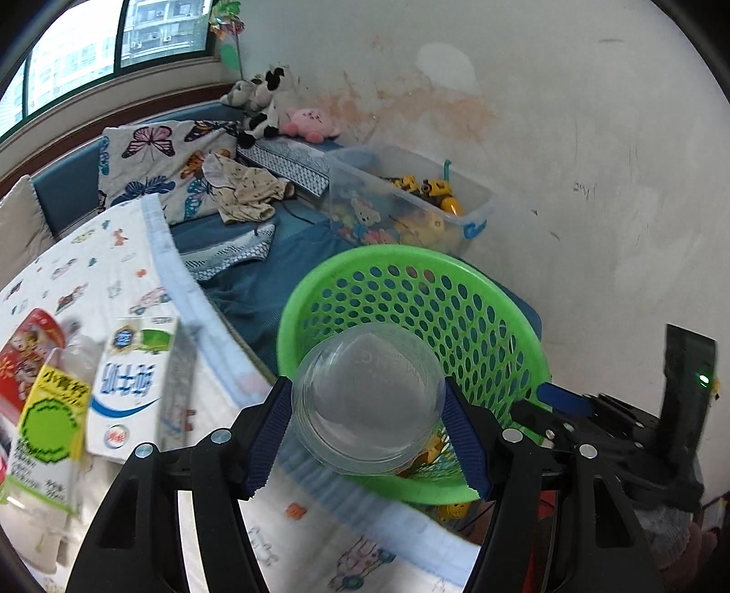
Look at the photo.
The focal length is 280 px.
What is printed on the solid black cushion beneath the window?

The cushion is white, with butterflies printed on it.

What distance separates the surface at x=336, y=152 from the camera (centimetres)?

70.8 cm.

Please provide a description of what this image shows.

A gripper holds a round, translucent plastic object in front of a perforated green basket, beside a table with a patterned white covering and several packaged items, with a blue seat, cushions and toys in the background.

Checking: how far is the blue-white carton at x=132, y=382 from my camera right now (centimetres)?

13.1 cm.

